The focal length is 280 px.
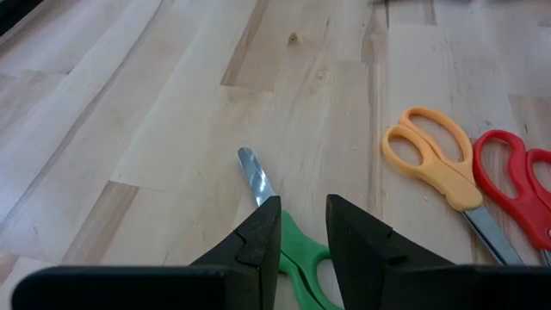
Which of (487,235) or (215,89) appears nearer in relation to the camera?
(487,235)

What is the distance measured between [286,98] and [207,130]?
0.06m

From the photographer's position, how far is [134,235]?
0.531 ft

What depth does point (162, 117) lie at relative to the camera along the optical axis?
20.9cm

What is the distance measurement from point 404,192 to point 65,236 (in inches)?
8.06

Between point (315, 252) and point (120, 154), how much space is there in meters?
0.15

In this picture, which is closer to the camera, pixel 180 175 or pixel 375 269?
pixel 375 269

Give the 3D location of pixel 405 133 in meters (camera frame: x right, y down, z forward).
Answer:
(0.087, -0.017, 0.190)

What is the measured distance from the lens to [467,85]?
217mm

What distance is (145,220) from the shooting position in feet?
0.55

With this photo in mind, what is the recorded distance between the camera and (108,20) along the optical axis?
280 millimetres

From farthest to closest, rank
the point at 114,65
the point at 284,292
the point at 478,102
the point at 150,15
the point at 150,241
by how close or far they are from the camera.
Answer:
the point at 150,15, the point at 114,65, the point at 478,102, the point at 150,241, the point at 284,292

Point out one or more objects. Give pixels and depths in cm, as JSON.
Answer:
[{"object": "counter", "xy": [172, 112], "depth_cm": 21.2}, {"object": "green scissors", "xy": [288, 237], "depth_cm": 15.2}]

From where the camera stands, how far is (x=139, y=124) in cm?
20.6

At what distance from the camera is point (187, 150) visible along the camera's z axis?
7.58 inches

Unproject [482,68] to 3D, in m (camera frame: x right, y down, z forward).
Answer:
(0.169, -0.074, 0.227)

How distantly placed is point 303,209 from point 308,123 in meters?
0.07

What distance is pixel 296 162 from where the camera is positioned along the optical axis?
0.607ft
